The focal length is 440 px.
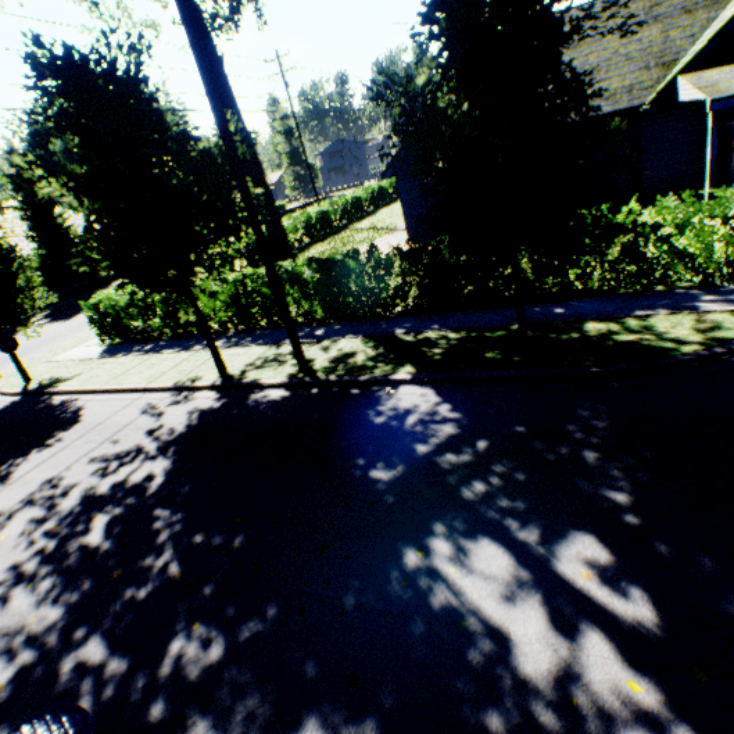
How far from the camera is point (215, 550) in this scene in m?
5.69

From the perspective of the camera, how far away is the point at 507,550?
182 inches

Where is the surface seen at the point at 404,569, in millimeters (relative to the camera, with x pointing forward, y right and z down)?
(4732, 395, 2092)

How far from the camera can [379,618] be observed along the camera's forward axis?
4.33m

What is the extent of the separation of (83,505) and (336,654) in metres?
5.36

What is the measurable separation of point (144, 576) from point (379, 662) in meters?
3.24

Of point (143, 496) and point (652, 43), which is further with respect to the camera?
point (652, 43)

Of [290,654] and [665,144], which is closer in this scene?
[290,654]

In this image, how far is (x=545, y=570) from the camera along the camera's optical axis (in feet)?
14.2

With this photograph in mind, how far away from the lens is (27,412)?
12.1 m

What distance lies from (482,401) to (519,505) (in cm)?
233

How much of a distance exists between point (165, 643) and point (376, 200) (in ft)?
127

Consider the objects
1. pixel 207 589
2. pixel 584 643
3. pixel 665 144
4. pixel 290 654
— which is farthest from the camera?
pixel 665 144

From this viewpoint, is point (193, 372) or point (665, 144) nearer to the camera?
point (193, 372)

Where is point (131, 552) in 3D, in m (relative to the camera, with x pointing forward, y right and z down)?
(6.05, -3.09, 2.43)

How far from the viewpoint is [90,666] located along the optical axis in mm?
4666

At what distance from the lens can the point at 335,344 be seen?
1075 centimetres

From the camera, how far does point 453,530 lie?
16.5ft

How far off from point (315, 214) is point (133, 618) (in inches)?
1080

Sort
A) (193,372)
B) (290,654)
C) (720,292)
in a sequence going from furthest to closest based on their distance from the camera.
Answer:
(193,372), (720,292), (290,654)

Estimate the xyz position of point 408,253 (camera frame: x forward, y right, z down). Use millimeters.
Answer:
(10614, 1019, -2779)

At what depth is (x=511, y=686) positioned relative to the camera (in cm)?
355

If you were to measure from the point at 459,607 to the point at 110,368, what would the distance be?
42.3 feet
